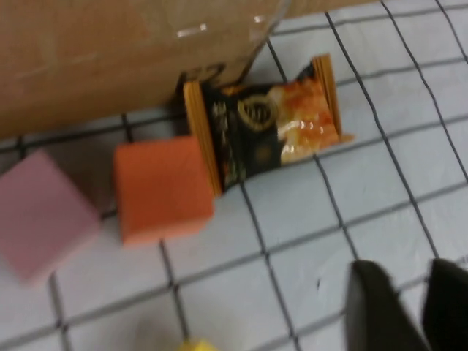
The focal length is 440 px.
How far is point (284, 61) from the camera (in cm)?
27.3
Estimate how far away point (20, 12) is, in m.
0.146
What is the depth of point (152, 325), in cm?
20.3
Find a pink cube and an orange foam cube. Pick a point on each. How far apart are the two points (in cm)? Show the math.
Pink cube: pixel (40, 215), depth ~ 17.9 cm
Orange foam cube: pixel (162, 187), depth ~ 19.6 cm
Offset across the image ~ 4.8 cm
Depth offset = 19.6 - 17.9 = 1.7 cm
Straight-line distance = sqrt(offset across the image**2 + depth offset**2) = sqrt(4.8**2 + 1.7**2) = 5.1 cm
